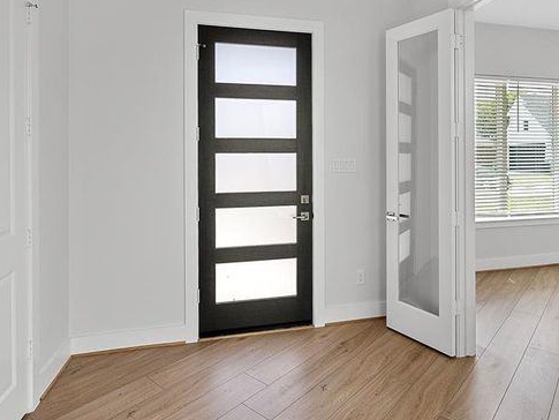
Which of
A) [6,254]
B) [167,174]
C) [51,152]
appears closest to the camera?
[6,254]

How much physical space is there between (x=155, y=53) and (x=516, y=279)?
14.5 ft

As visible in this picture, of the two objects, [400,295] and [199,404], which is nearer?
[199,404]

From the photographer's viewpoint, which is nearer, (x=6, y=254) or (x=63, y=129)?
(x=6, y=254)

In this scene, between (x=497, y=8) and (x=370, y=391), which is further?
(x=497, y=8)

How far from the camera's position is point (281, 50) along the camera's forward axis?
341 cm

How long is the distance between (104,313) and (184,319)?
545mm

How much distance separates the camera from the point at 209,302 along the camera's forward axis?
138 inches

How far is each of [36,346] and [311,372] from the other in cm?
156

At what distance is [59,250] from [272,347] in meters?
1.55

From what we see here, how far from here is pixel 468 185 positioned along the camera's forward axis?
9.58ft

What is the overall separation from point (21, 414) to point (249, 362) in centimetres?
124

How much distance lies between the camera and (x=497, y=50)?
5.21 m

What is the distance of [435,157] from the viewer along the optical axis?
3.04m

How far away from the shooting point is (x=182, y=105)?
3252 mm

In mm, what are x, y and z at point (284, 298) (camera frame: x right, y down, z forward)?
(52, 677, 3631)

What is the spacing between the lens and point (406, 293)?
11.3 feet

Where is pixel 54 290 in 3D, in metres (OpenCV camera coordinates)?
(-1.37, 0.47, 2.97)

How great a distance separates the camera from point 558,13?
4.66 meters

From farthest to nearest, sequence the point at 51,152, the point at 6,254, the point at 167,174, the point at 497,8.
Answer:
the point at 497,8, the point at 167,174, the point at 51,152, the point at 6,254

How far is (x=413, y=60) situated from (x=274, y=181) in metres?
1.40

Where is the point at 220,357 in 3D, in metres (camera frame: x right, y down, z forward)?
(-0.38, 0.97, 3.19)

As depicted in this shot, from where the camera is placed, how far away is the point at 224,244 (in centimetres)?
349
